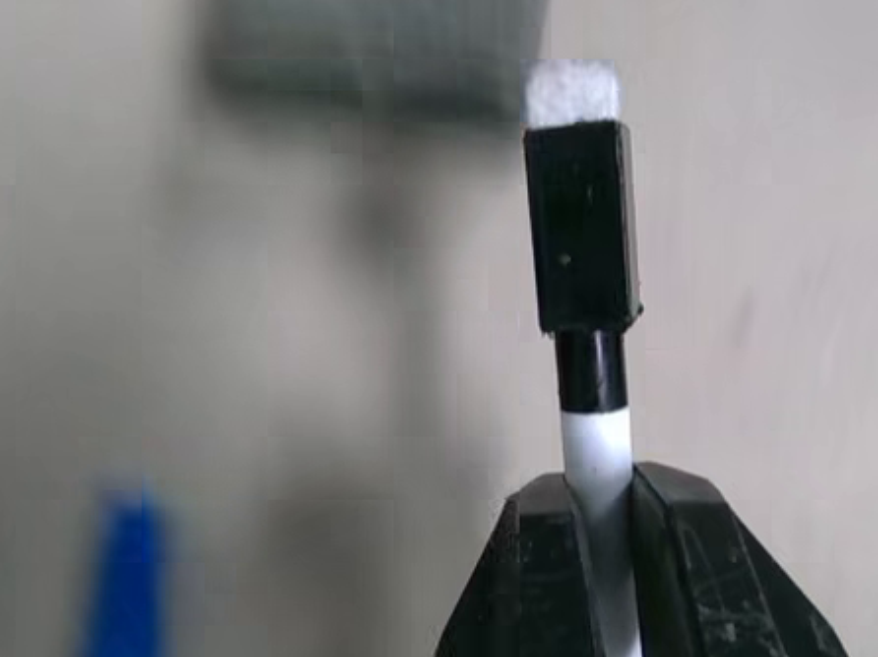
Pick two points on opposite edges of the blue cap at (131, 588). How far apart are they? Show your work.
Real size ≈ 1.3 cm
Endpoints: (95, 588), (162, 588)
Size in pixels = 162 − 95 = 67 px
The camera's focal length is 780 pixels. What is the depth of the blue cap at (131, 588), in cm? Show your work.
Depth = focal length × real size / size in pixels = 780 × 1.3 / 67 = 15.1 cm
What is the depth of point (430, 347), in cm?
16.0
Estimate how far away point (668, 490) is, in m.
0.089
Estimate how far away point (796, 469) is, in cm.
16.1
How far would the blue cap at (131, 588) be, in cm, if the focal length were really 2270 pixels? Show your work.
Depth = focal length × real size / size in pixels = 2270 × 1.3 / 67 = 44.0 cm
